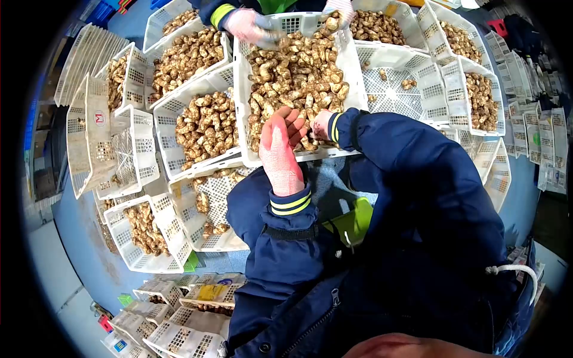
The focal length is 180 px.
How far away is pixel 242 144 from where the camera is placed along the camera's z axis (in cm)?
46.0

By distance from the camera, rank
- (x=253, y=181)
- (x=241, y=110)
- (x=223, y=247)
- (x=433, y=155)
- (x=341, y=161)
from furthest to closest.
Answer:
(x=341, y=161) > (x=223, y=247) > (x=241, y=110) > (x=253, y=181) > (x=433, y=155)

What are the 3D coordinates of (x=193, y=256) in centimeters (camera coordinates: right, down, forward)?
(-58.7, 42.9, 82.1)

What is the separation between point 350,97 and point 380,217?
356 mm

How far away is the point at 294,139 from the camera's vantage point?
1.076 ft

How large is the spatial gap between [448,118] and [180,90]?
1.171 meters

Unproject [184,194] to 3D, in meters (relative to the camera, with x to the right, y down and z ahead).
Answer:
(-0.542, 0.071, 0.740)

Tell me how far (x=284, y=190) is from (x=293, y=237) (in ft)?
0.263

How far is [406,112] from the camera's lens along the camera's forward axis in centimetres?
75.5

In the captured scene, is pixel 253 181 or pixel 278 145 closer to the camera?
pixel 278 145

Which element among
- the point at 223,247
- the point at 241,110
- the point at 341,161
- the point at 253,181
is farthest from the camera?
the point at 341,161

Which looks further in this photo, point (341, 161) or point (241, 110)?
point (341, 161)

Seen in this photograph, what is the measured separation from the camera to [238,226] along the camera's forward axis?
1.121ft

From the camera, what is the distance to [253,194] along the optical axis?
33.7 centimetres

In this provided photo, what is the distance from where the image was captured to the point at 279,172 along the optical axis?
0.267 metres

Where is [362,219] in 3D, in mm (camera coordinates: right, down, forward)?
(248, 159, 687)

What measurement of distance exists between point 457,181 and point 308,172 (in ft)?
2.146

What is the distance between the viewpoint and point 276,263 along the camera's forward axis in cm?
27.0

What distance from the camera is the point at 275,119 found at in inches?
10.85

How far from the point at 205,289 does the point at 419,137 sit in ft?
3.074

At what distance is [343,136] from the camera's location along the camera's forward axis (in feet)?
1.216

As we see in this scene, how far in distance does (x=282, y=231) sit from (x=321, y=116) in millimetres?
311

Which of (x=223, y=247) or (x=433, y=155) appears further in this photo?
(x=223, y=247)
